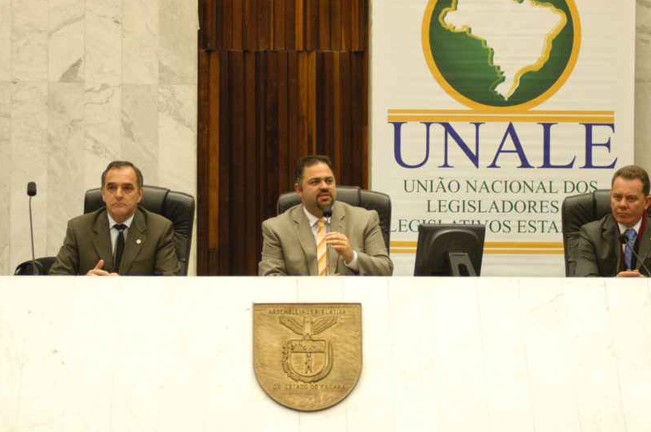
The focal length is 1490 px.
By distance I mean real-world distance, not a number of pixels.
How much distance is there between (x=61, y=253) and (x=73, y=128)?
11.4 feet

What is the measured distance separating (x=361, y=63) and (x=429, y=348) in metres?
6.31

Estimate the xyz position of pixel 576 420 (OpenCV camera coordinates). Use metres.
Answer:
(0.74, 0.61, 4.42)

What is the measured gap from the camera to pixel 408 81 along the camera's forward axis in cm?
1004

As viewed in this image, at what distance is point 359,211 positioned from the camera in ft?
23.0

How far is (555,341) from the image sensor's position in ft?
15.1

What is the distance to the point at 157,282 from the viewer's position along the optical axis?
4.68 m

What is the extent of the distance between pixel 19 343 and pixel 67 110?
5841 mm

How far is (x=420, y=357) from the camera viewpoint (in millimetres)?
4554

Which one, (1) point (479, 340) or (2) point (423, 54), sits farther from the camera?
(2) point (423, 54)

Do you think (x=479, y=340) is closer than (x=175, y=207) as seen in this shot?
Yes

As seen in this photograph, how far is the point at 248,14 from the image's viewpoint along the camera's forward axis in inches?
415

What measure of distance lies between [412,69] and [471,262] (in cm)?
451

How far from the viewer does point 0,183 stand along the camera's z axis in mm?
10127

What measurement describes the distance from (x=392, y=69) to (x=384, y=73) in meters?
0.06

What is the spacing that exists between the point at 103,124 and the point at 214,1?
1193mm

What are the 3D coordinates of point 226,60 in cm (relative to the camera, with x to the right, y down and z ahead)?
(-70, -111, 1058)

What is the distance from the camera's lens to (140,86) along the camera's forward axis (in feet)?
33.6

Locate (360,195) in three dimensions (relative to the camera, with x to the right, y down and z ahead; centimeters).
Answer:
(18, -11, 754)

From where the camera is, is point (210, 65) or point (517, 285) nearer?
point (517, 285)

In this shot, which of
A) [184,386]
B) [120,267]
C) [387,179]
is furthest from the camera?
[387,179]

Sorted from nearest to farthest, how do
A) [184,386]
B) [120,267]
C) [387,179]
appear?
1. [184,386]
2. [120,267]
3. [387,179]

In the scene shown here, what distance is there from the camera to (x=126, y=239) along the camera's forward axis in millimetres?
6856
